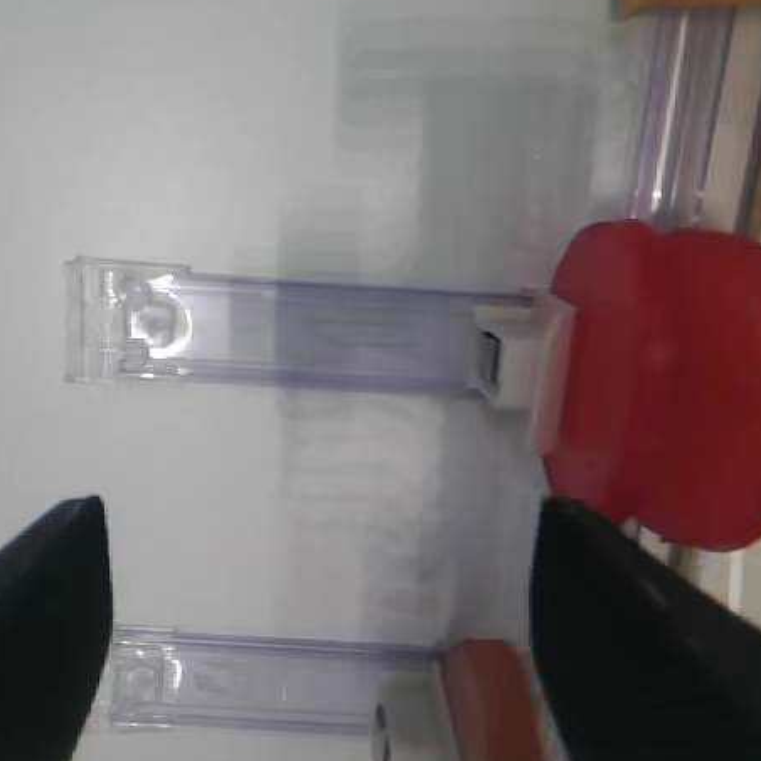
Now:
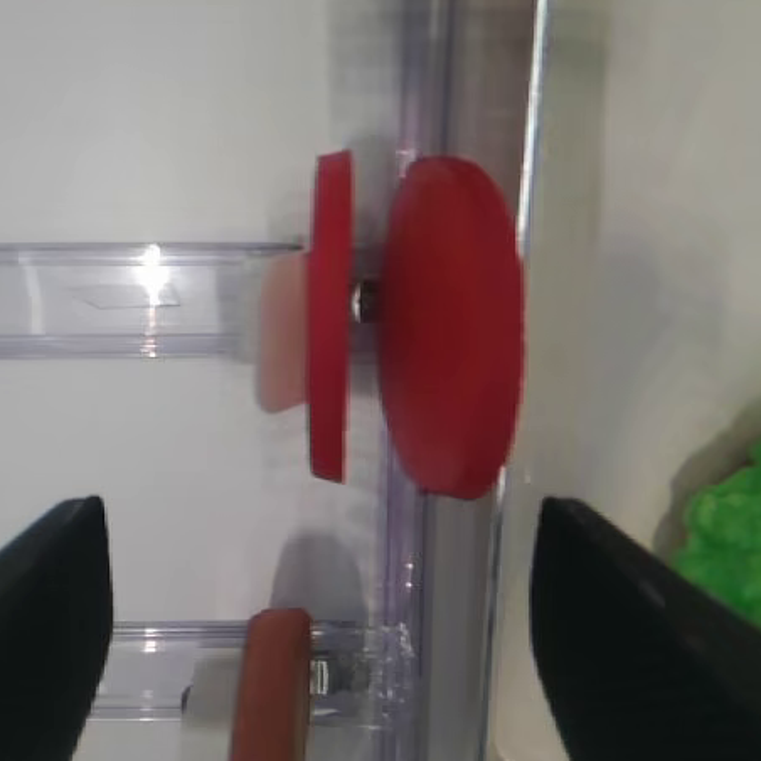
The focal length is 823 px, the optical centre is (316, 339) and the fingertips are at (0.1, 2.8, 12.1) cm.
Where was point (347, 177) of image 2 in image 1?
[647, 246]
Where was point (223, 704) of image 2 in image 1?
[424, 726]
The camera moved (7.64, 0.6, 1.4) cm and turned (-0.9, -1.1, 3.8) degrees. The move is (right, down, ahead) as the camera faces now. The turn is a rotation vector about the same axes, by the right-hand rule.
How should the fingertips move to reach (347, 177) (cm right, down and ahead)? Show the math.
In image 1: (647, 246)
Lens distortion: small
With the camera's turn undone = (647, 246) rotated by (0.9, 1.1, -3.8) degrees = (659, 210)
Disparity in x = 659 - 347 = 312 px
Pixels from centre = 659 - 316 = 343 px
Depth = (focal length * move right - pixels from centre * move ahead) / disparity = (823 * 7.64 - 343 * 1.4) / 312 = (6287.72 - 480.2) / 312 = 5807.52 / 312 = 18.6 cm
Right of the camera = (x - centre x) * depth / focal length = (347 - 316) * 18.6 / 823 = 0.7 cm
Down from the camera = (y - centre y) * depth / focal length = (177 - 339) * 18.6 / 823 = -3.7 cm
From the fingertips = (right, down, depth) - fingertips = (0.7, -3.7, 18.6) - (0.1, 2.8, 12.1) = (0.6, -6.5, 6.5) cm
Would closing now pinch that exact spot? no
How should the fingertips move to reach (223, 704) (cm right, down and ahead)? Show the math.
In image 1: (424, 726)
Lens distortion: small
With the camera's turn undone = (424, 726) rotated by (0.9, 1.1, -3.8) degrees = (464, 703)
Disparity in x = 464 - 223 = 241 px
Pixels from centre = 464 - 316 = 148 px
Depth = (focal length * move right - pixels from centre * move ahead) / disparity = (823 * 7.64 - 148 * 1.4) / 241 = (6287.72 - 207.2) / 241 = 6080.52 / 241 = 25.2 cm
Right of the camera = (x - centre x) * depth / focal length = (223 - 316) * 25.2 / 823 = -2.8 cm
Down from the camera = (y - centre y) * depth / focal length = (704 - 339) * 25.2 / 823 = 11.2 cm
From the fingertips = (right, down, depth) - fingertips = (-2.8, 11.2, 25.2) - (0.1, 2.8, 12.1) = (-2.9, 8.4, 13.1) cm
Would closing now pinch that exact spot? no
